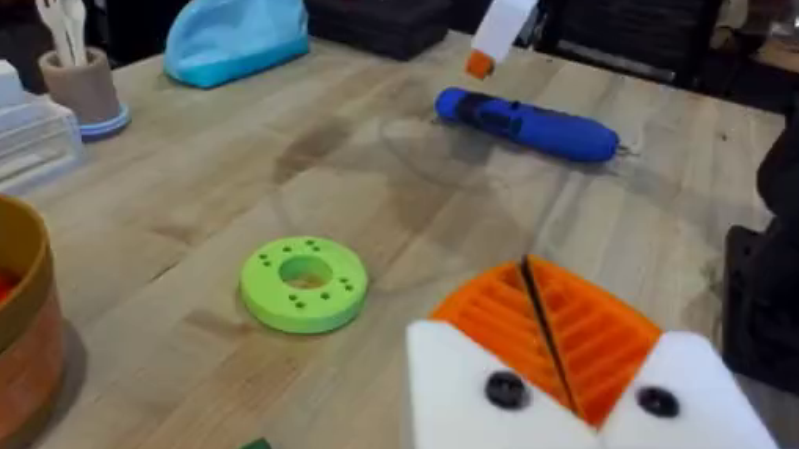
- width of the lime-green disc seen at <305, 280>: 86 millimetres
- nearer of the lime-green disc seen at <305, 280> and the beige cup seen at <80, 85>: the lime-green disc
